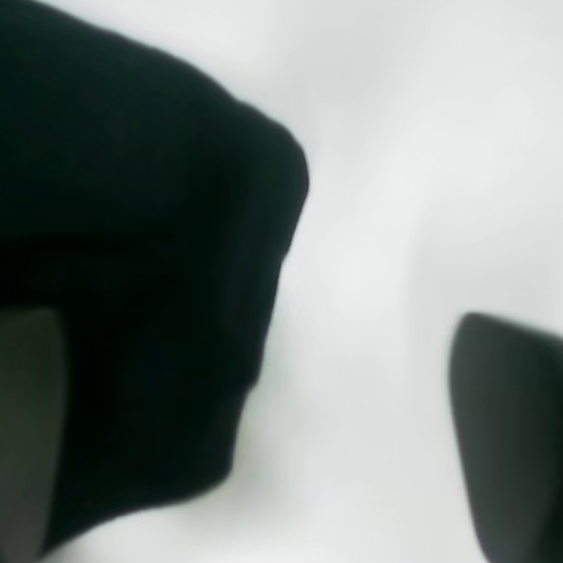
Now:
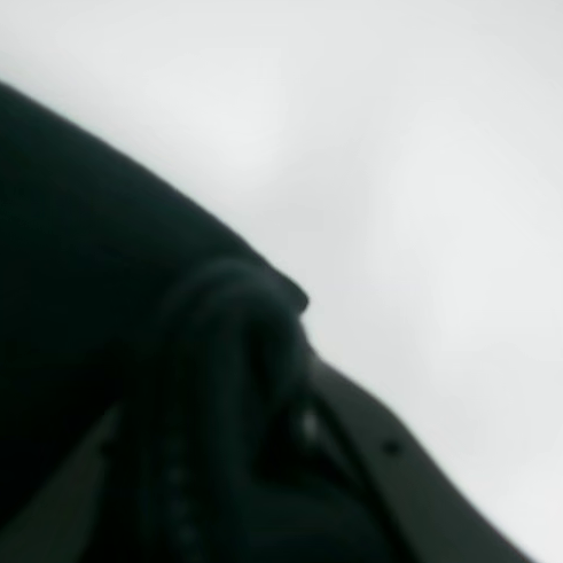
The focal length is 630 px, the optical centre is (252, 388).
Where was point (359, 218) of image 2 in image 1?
[420, 26]
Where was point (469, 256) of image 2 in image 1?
[540, 105]
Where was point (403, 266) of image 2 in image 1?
[460, 100]
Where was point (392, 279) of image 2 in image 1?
[445, 114]
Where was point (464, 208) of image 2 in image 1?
[548, 43]
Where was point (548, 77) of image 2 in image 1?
out of view
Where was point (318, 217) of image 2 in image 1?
[370, 12]
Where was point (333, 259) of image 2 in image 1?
[379, 72]
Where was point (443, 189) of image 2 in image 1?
[527, 13]
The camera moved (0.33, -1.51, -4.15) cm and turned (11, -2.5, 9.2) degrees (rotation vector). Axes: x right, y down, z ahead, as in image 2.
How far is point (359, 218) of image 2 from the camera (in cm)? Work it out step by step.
Match in image 1: (420, 26)
Lens distortion: small
Corrected for the turn = (420, 26) rotated by (-11, 2.5, -9.2) degrees = (387, 148)
Disparity in y = 148 - 218 = -70 px
Pixels from centre = 148 - 388 = -240 px
Depth = (focal length * move down - pixels from centre * move ahead) / disparity = (630 * (-1.51) - (-240) * (-4.15)) / (-70) = (-951.3 - 996) / (-70) = -1947.3 / (-70) = 27.8 cm
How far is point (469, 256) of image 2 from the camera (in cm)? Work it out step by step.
Match in image 1: (540, 105)
Lens distortion: small
Corrected for the turn = (540, 105) rotated by (-11, 2.5, -9.2) degrees = (515, 195)
Disparity in y = 195 - 256 = -61 px
Pixels from centre = 195 - 388 = -193 px
Depth = (focal length * move down - pixels from centre * move ahead) / disparity = (630 * (-1.51) - (-193) * (-4.15)) / (-61) = (-951.3 - 800.95) / (-61) = -1752.25 / (-61) = 28.7 cm
